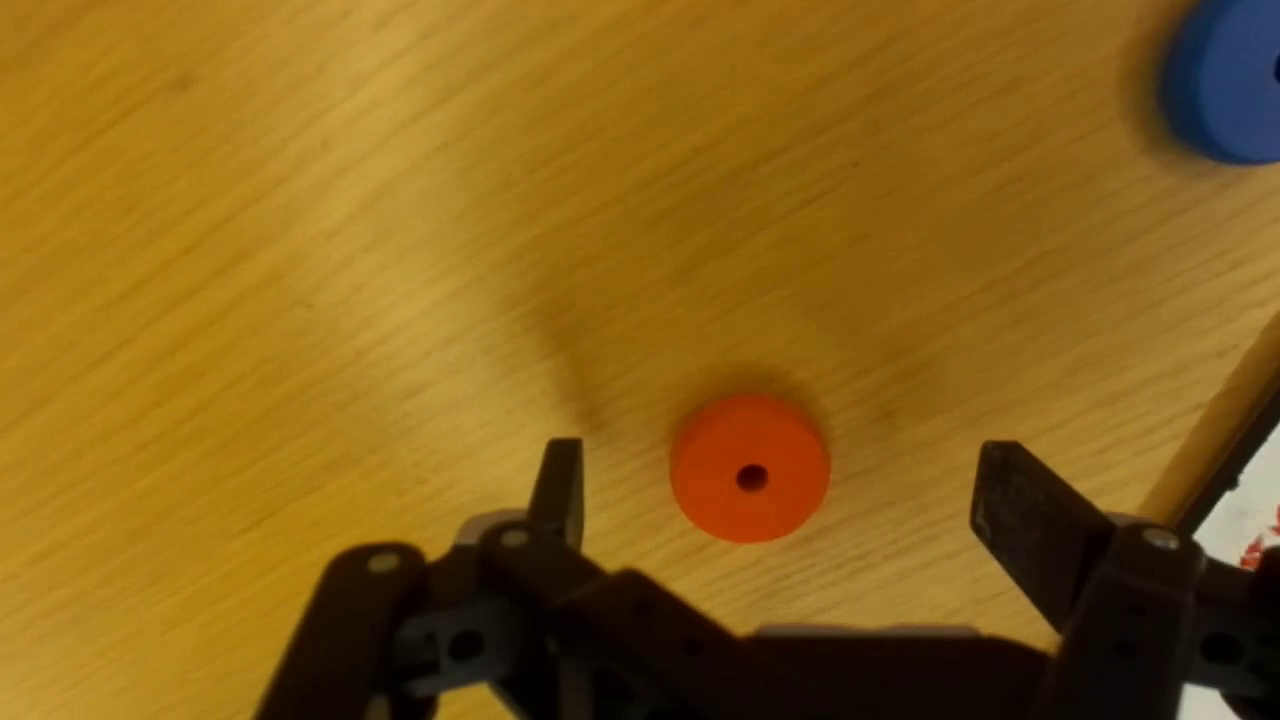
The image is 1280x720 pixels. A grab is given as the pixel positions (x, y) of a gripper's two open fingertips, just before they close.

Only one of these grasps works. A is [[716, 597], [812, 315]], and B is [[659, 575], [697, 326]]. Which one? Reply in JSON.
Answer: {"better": "A", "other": "slips"}

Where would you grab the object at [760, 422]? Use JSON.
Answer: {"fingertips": [[630, 494], [872, 434]]}

